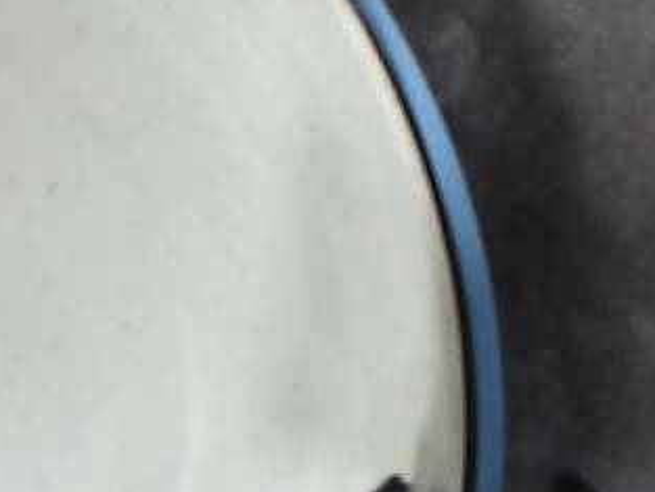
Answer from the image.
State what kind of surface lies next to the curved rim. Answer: a dark grey, mottled surface
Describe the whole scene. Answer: A large, pale, round object that looks like a plate fills the left side of the view, with a blue band along its curved edge and a thin dark line just inside it. To the right is a dark grey, slightly mottled surface. Small black shapes, possibly the gripper's tips, poke in at the bottom edge.
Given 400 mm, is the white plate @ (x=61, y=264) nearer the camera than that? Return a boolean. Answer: true
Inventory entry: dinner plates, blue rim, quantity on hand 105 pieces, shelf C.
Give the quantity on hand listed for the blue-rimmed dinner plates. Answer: 105 pieces
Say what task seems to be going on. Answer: The gripper may be approaching the rim of a pale, round, plate-like object, but the task isn't clear from this view.
